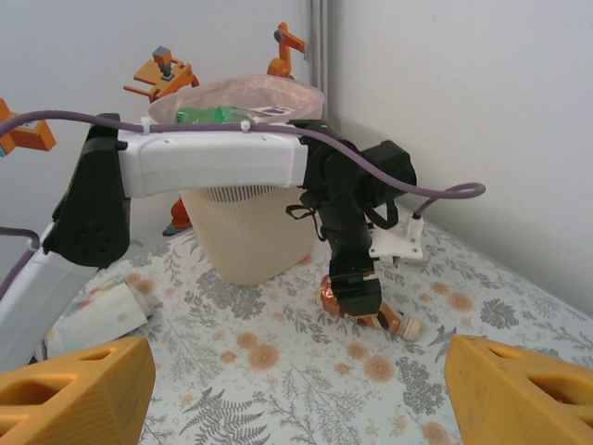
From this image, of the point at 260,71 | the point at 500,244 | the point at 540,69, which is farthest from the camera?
the point at 260,71

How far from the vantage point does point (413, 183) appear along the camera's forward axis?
45.0 cm

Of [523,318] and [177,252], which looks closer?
[523,318]

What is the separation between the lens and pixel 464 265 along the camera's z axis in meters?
0.682

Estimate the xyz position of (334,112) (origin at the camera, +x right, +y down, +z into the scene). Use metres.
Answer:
(0.102, -0.296, 0.991)

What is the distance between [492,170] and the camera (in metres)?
0.670

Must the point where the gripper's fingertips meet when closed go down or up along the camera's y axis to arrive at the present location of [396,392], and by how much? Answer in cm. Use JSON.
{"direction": "down", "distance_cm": 20.2}

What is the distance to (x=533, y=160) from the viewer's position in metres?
0.604

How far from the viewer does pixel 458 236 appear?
2.615ft

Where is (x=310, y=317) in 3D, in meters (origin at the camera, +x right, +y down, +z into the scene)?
(0.022, 0.160, 0.610)

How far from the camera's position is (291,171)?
38.4cm

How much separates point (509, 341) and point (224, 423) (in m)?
0.435

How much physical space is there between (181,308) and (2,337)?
0.304 m

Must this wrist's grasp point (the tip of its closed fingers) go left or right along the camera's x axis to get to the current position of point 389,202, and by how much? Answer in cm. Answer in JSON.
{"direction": "right", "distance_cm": 11.2}

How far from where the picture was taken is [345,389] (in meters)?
0.509

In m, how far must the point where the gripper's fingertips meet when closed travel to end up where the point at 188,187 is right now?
0.300

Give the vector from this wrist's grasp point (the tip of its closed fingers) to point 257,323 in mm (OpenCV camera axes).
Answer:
(-68, 135, 514)

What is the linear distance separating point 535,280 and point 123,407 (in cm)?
77.9

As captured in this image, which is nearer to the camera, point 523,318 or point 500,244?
point 523,318

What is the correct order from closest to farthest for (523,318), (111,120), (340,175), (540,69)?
1. (111,120)
2. (340,175)
3. (540,69)
4. (523,318)

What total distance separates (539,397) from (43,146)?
30.40 inches

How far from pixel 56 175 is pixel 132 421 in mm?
729

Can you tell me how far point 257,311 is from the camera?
0.627m

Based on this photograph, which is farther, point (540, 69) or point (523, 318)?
point (523, 318)

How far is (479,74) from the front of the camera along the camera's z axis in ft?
2.042

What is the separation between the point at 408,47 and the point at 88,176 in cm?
64.8

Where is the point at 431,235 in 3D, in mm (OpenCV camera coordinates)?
(278, 28, 756)
